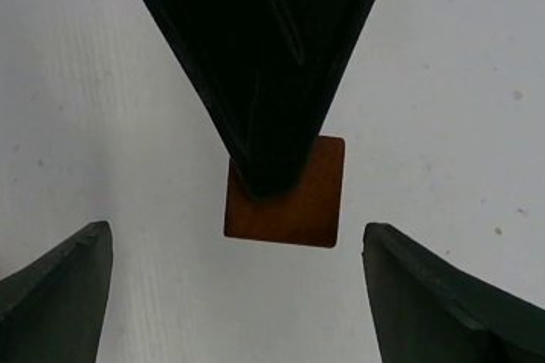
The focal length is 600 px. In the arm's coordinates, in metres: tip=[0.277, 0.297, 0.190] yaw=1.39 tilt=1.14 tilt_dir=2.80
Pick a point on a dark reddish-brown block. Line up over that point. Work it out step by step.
Dark reddish-brown block: pixel (298, 208)
Going straight down, the gripper lands at: (232, 224)
Offset right in the image ≈ 0.016 m
Offset up in the image ≈ 0.004 m
Image right, in the arm's axes = (cos(yaw), sin(yaw)) = (cos(1.39), sin(1.39)) = (0.180, 0.984)
Image up, in the arm's axes = (-sin(yaw), cos(yaw)) = (-0.984, 0.180)
Move = offset right · image right + offset up · image up = 0.016 · (0.180, 0.984) + 0.004 · (-0.984, 0.180) = (-0.001, 0.016) m
New position = tip + move = (0.277, 0.297) + (-0.001, 0.016) = (0.276, 0.313) m
Distance to move = √((-0.001)² + 0.016²) = 0.016 m
Lined up already (within 0.02 m)? 0.016 < 0.02, so yes
